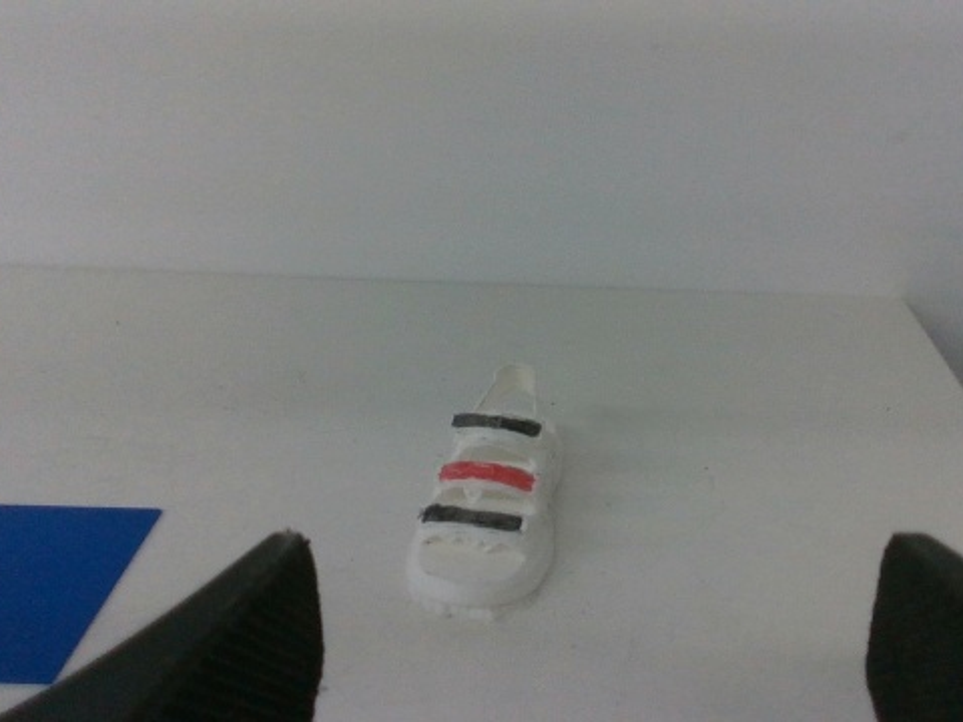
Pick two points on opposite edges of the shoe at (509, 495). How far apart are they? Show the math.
Physical size ≈ 5.3 cm
Edge pixels: (439, 477), (555, 508)
Size in the image = √((555 - 439)² + (508 - 477)²) = 120 px
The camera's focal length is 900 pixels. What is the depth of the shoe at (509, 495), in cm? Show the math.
Depth = focal length · physical size / size in the image = 900 · 5.3 / 120 = 39.8 cm
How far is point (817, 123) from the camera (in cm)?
59.1
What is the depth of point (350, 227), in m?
0.635
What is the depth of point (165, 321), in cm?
58.4
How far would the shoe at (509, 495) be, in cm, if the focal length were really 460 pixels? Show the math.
Depth = focal length · physical size / size in the image = 460 · 5.3 / 120 = 20.3 cm
